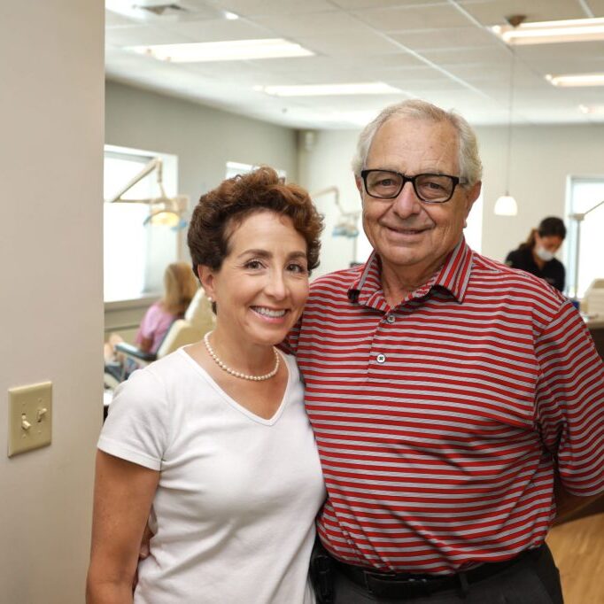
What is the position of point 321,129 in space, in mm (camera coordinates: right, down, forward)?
(261, -2258, 10766)

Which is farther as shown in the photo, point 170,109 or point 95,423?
point 170,109

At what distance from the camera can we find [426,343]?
4.72 ft

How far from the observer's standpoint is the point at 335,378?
150cm

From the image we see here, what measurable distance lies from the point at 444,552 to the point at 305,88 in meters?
6.39

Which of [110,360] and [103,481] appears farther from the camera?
[110,360]

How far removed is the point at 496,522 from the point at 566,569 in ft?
8.53

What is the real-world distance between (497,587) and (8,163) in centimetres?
110

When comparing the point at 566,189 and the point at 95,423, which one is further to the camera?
the point at 566,189

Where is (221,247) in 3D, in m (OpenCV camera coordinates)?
(-0.14, -0.09, 1.42)

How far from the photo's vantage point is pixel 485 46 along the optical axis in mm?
5289

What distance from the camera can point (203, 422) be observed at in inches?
53.4

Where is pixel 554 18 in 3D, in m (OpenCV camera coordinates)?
(1.40, -1.58, 4.56)

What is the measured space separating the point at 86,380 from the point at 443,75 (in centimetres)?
544

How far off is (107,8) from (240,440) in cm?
362

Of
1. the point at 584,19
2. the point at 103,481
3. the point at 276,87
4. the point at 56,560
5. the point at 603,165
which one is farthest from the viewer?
the point at 603,165

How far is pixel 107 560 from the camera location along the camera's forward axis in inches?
52.8

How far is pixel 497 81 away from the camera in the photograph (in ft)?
21.9

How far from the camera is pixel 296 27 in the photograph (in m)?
4.90

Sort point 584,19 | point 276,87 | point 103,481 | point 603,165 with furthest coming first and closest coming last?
1. point 603,165
2. point 276,87
3. point 584,19
4. point 103,481

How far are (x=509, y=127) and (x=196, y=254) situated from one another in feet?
29.3

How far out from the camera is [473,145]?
1.54m

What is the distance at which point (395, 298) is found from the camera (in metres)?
1.54
